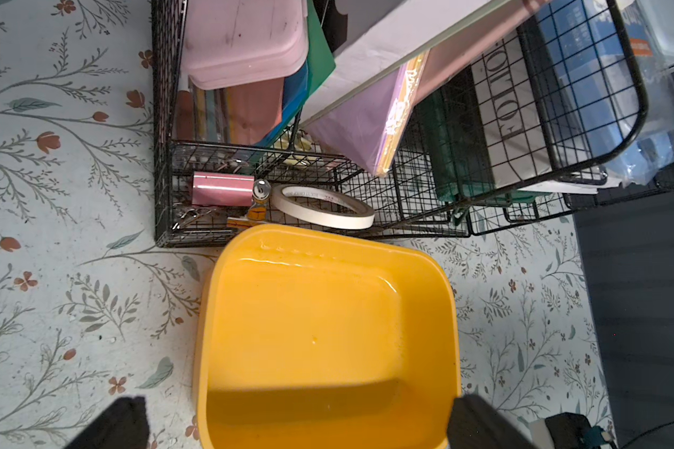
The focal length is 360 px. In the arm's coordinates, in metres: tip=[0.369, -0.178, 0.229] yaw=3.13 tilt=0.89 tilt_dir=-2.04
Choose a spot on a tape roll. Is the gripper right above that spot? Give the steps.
Tape roll: pixel (355, 220)
Spot straight below the gripper: (159, 358)
Gap right in the image ≈ 0.125 m
Gap up in the image ≈ 0.097 m
Image right, in the arm's axes = (cos(yaw), sin(yaw)) = (cos(3.13), sin(3.13)) = (-1.000, 0.012)
Image up, in the arm's axes = (-sin(yaw), cos(yaw)) = (-0.012, -1.000)
Move = gap right · image right + gap up · image up = 0.125 · (-1.000, 0.012) + 0.097 · (-0.012, -1.000) = (-0.126, -0.096) m
Target = tip + move = (0.369, -0.178) + (-0.126, -0.096) = (0.243, -0.274) m
Distance to move = √((-0.126)² + (-0.096)²) = 0.158 m
Lined up (within 0.02 m)? 0.158 ≥ 0.02, so no
